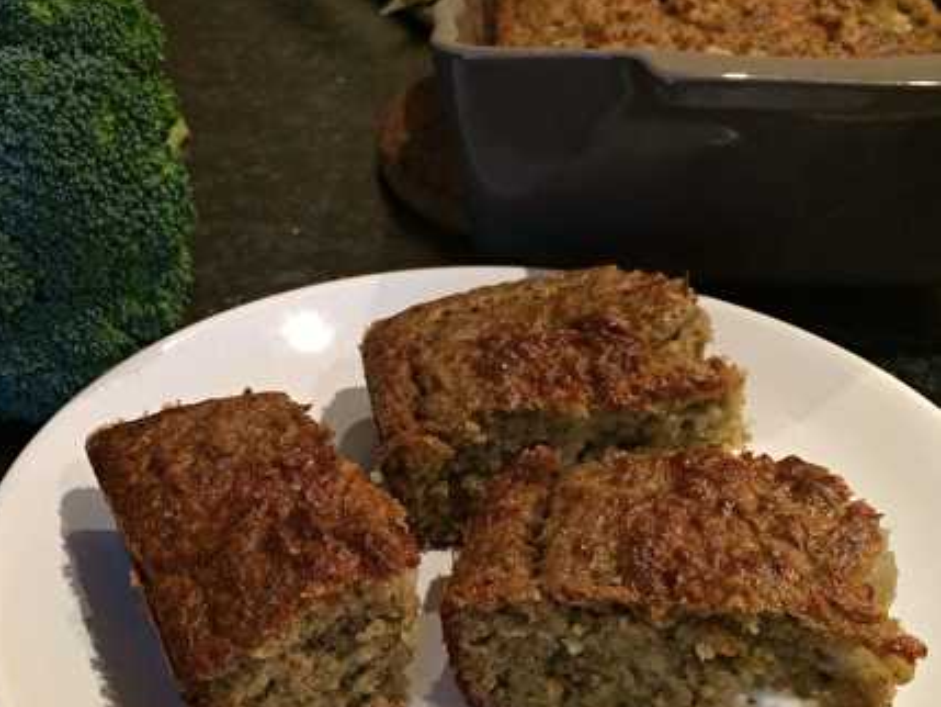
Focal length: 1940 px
As far as I can tell, the baked savory cake at (685,620) is 14.4 inches from the camera.
